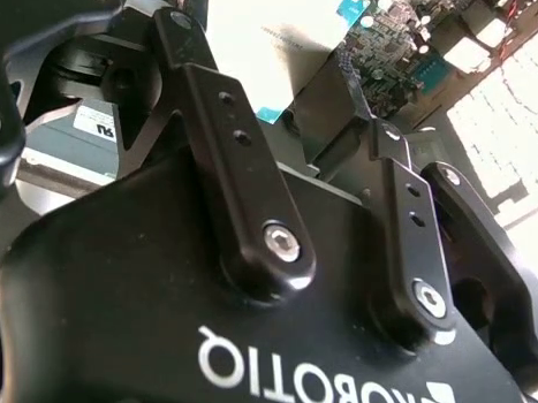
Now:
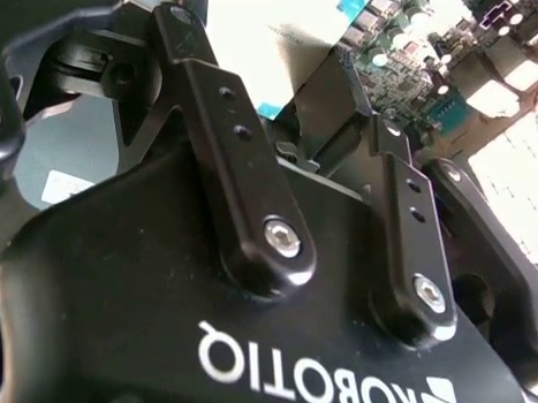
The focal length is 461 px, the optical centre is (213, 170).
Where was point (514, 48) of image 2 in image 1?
[485, 10]
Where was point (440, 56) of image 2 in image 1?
[420, 18]
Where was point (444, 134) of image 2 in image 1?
[426, 92]
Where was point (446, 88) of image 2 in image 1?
[426, 47]
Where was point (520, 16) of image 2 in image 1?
out of view
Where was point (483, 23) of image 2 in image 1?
out of view
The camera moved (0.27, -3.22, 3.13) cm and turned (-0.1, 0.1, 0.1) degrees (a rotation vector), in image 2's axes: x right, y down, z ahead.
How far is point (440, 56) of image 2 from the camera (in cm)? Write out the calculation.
In image 1: (420, 18)
Lens distortion: small
Without the rotation = (420, 18) rotated by (0.1, -0.1, -0.1) degrees = (419, 17)
Parallax in y = 17 - 56 = -39 px
Pixels from centre = 17 - 170 = -153 px
Depth = (focal length * move down - pixels from centre * move ahead) / parallax = (461 * (-3.22) - (-153) * 3.13) / (-39) = (-1484.42 - (-478.89)) / (-39) = -1005.53 / (-39) = 25.8 cm
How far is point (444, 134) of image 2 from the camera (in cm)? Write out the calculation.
In image 1: (426, 92)
Lens distortion: small
Without the rotation = (426, 92) rotated by (0.1, -0.1, -0.1) degrees = (425, 91)
Parallax in y = 91 - 134 = -43 px
Pixels from centre = 91 - 170 = -79 px
Depth = (focal length * move down - pixels from centre * move ahead) / parallax = (461 * (-3.22) - (-79) * 3.13) / (-43) = (-1484.42 - (-247.27)) / (-43) = -1237.15 / (-43) = 28.8 cm
